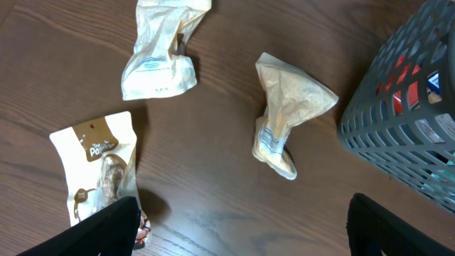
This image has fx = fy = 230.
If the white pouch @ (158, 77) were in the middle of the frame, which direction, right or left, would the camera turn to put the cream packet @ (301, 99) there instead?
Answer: right
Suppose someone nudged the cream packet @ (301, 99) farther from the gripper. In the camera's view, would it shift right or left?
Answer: right
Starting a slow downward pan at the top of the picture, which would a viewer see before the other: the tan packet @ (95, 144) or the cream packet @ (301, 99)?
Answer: the cream packet
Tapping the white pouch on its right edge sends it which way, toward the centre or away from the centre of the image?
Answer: away from the centre
